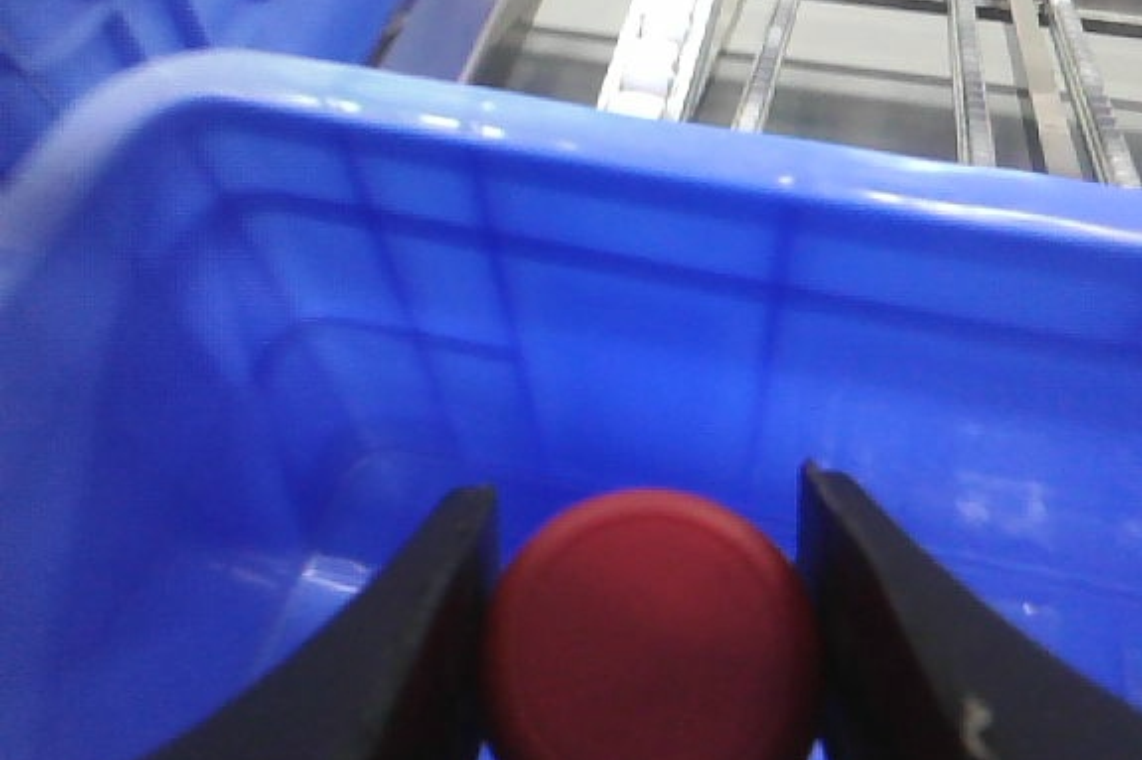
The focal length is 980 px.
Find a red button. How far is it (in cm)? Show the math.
Position in the image: (656, 647)
Edges: (487, 637), (817, 637)
Size in the image = 817 - 487 = 330 px
Actual size: about 3.3 cm
Depth = focal length * actual size / size in the image = 980 * 3.3 / 330 = 9.8 cm
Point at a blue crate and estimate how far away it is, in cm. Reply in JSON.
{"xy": [314, 294], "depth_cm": 25.6}
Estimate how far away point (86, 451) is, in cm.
20.2
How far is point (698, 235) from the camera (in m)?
0.203
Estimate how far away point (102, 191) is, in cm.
19.6
